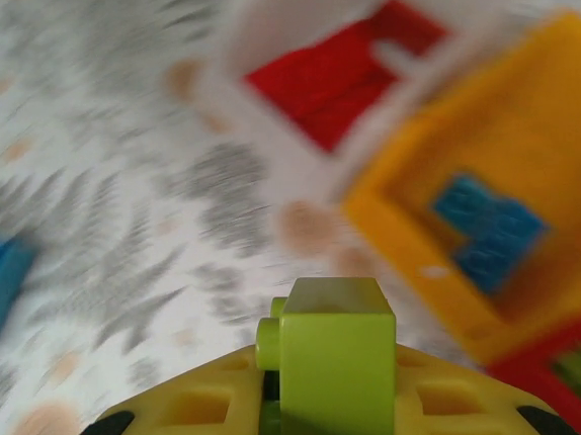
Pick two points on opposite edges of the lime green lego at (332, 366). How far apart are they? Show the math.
Physical size ~ 2.3 cm
Edge pixels: (259, 366), (394, 366)
Size in the image = 394 - 259 = 135 px
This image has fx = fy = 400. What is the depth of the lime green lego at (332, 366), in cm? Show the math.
Distance from the camera = focal length * physical size / size in the image = 400 * 2.3 / 135 = 6.8 cm
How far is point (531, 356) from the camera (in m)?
0.20
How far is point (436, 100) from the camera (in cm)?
21.3
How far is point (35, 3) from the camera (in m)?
0.32
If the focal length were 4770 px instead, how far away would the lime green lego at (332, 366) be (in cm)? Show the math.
Distance from the camera = focal length * physical size / size in the image = 4770 * 2.3 / 135 = 81.3 cm
